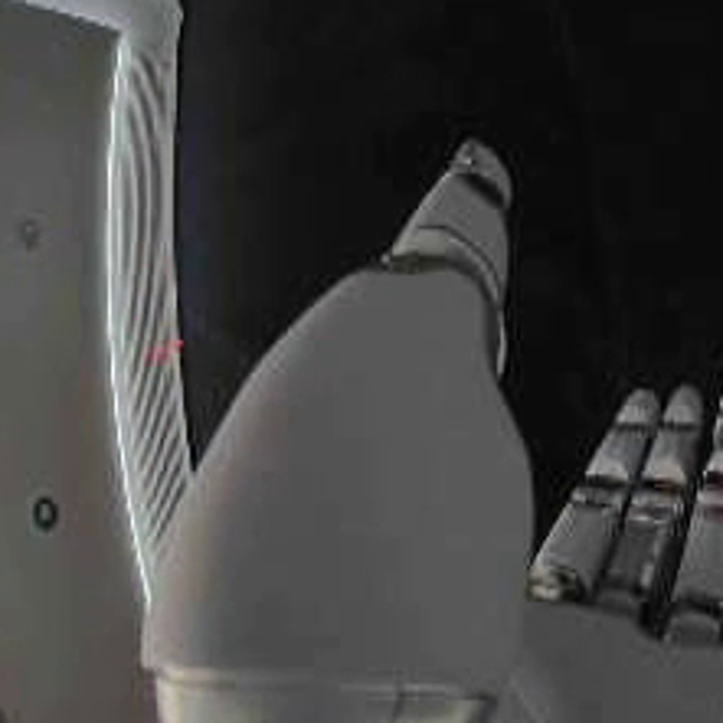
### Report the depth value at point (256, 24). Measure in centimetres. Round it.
123 centimetres.

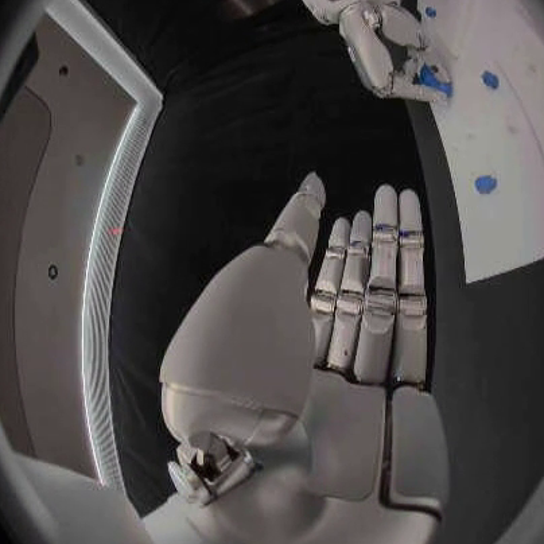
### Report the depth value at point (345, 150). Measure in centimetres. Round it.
66 centimetres.

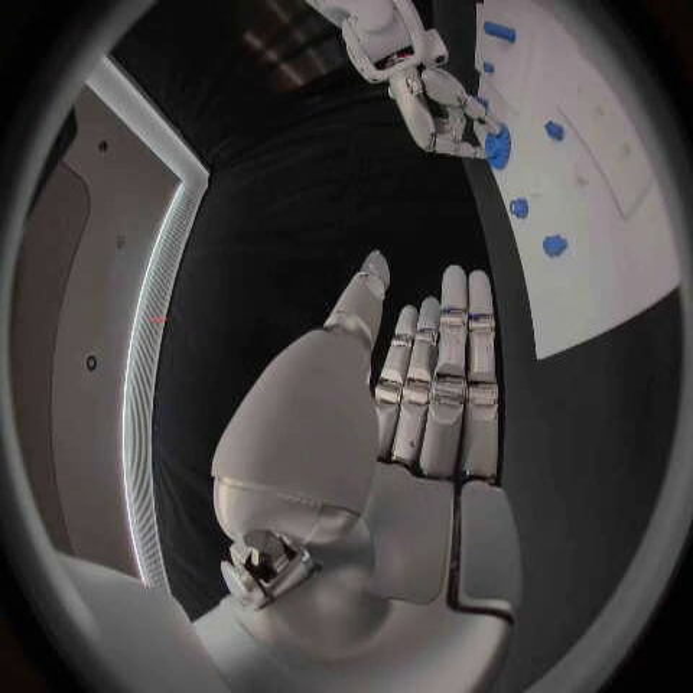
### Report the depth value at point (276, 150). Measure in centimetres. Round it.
116 centimetres.

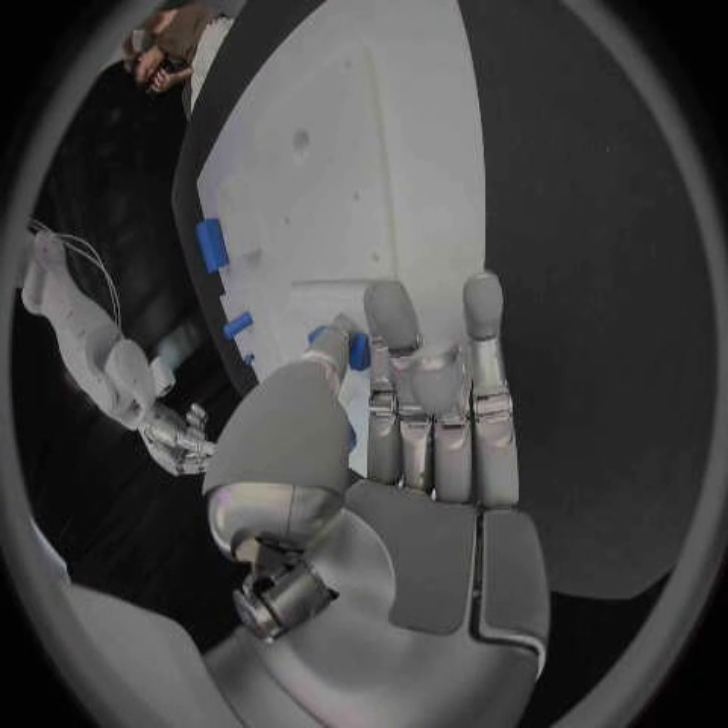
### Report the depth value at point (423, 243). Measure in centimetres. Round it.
12 centimetres.

